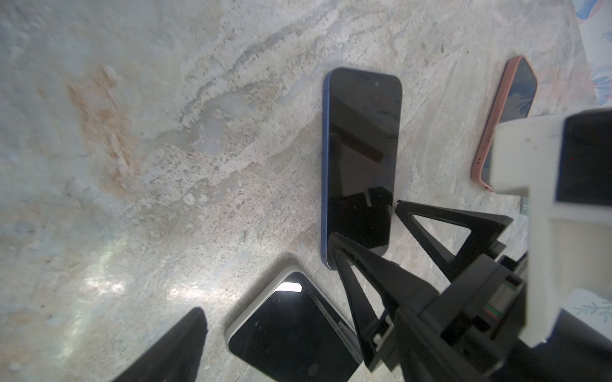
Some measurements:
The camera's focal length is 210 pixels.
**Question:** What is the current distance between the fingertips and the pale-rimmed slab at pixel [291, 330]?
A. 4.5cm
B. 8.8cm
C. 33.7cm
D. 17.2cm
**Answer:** B

